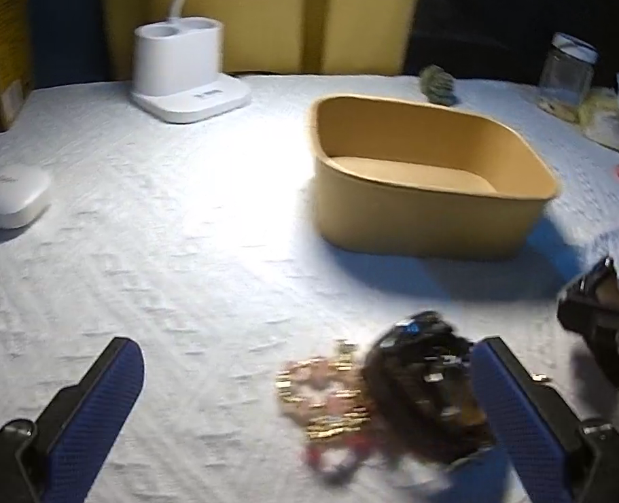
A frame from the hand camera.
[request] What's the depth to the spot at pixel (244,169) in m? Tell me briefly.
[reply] The camera is 0.302 m from the spot at pixel (244,169).
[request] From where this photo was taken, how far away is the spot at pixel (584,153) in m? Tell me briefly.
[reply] Close to 0.415 m.
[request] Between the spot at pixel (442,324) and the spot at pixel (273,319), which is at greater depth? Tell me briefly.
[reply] The spot at pixel (273,319) is the farther one.
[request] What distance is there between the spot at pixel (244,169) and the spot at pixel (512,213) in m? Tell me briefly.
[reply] Around 0.188 m.
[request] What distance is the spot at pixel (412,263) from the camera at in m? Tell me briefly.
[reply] I'd say 0.249 m.
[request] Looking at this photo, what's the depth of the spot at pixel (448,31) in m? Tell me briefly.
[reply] Somewhere near 0.548 m.
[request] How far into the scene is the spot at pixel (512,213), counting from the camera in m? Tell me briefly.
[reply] The spot at pixel (512,213) sits about 0.217 m away.
